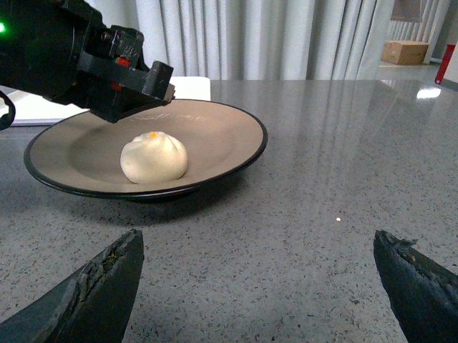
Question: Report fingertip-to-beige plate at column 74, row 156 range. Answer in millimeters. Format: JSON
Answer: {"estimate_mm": 242}

